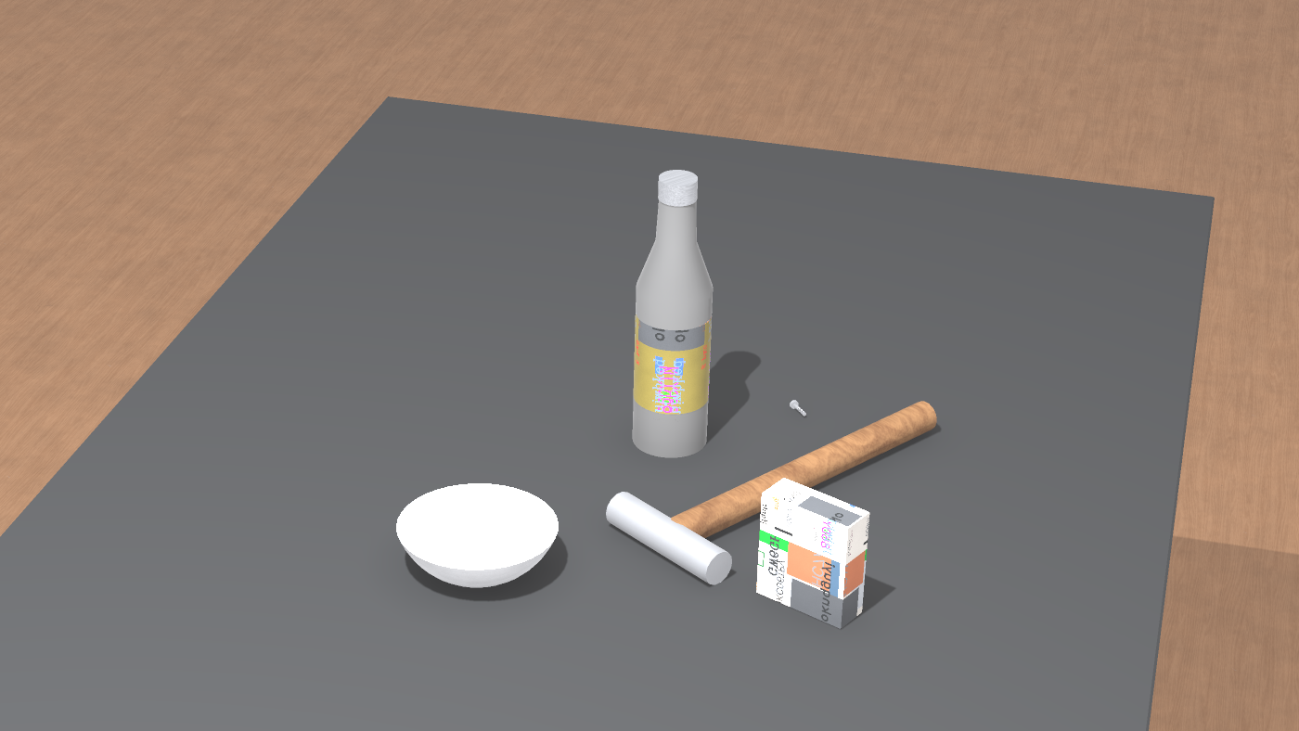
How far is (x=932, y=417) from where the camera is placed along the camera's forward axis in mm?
2069

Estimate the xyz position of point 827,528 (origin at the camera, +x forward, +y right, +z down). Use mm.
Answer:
(1804, 125, 115)

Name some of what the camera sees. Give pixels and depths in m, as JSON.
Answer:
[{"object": "bowl", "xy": [477, 533], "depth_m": 1.921}, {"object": "hammer", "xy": [745, 498], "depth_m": 1.944}]

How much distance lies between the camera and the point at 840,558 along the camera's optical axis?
1807mm

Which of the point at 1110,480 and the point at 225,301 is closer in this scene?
the point at 1110,480

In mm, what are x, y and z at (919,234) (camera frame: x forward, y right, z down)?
(2412, 255, -124)

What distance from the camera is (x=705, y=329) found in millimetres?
1998

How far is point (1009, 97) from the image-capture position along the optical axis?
4941 mm

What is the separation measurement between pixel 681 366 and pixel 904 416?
7.57 inches

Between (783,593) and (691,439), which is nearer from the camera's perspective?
(783,593)

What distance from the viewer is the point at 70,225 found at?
434.0 centimetres

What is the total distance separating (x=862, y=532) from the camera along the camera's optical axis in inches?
71.32

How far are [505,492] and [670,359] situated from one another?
6.90 inches

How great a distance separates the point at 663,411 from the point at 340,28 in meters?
3.298

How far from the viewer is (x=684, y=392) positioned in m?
2.011

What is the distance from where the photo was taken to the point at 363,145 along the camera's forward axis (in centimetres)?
256.1

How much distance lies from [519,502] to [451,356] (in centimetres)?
28.9

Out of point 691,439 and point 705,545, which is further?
point 691,439
